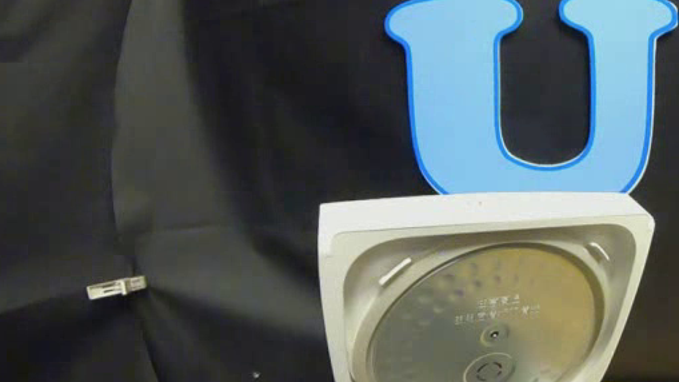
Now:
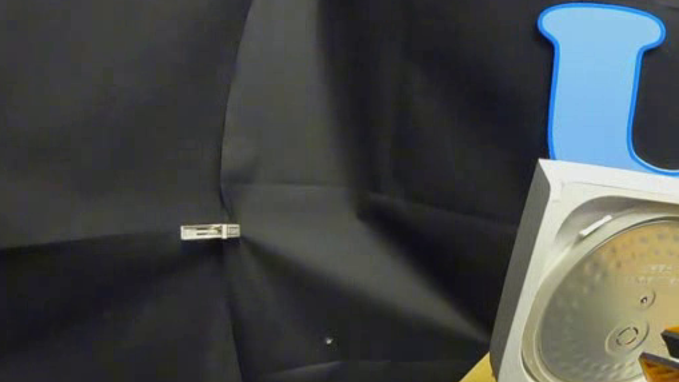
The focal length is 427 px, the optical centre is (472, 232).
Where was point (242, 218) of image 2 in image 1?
[145, 269]
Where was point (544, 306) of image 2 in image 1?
[369, 358]
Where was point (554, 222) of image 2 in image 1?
[334, 279]
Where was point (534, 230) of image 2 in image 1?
[323, 287]
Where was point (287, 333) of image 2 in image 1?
[213, 372]
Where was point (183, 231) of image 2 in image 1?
[90, 291]
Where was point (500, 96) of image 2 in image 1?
[360, 111]
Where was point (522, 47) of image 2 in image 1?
[374, 54]
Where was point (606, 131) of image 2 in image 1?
[473, 131]
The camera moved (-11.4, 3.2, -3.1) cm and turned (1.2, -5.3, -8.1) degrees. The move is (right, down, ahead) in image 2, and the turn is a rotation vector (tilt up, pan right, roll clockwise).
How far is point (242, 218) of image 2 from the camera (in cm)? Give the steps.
In image 1: (145, 269)
Lens distortion: too large to triangulate
Estimated depth ≈ 66.0 cm
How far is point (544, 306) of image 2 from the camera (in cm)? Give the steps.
In image 1: (369, 358)
Lens distortion: too large to triangulate
Estimated depth ≈ 31.6 cm
